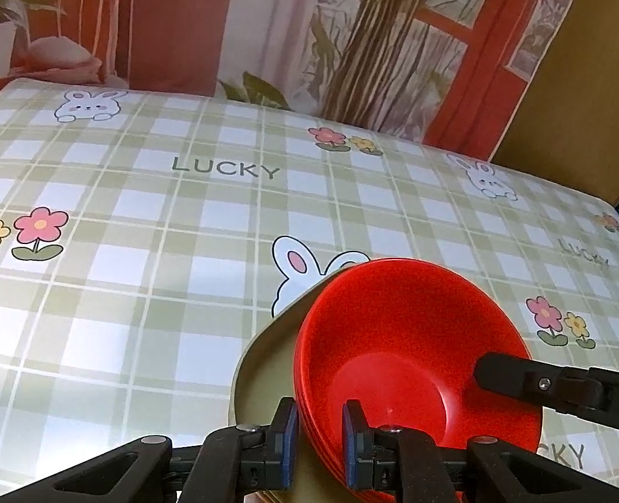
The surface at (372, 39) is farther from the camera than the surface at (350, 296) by 27.7 cm.
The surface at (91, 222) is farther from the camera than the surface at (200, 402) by 7.0 cm.
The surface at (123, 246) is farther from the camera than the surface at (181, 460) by 18.4 cm.
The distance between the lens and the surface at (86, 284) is 24.0 cm.
